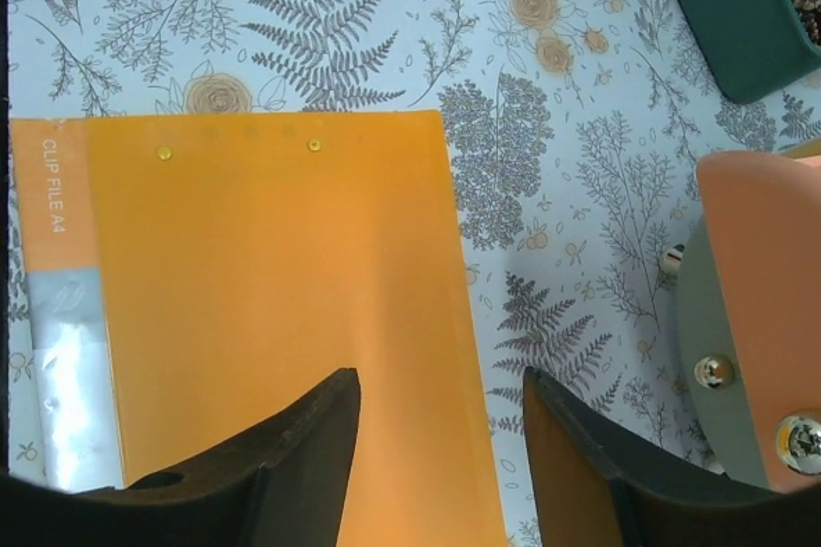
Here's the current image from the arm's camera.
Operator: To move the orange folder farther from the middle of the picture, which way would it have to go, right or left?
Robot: Left.
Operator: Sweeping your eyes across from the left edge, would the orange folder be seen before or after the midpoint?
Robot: Before.
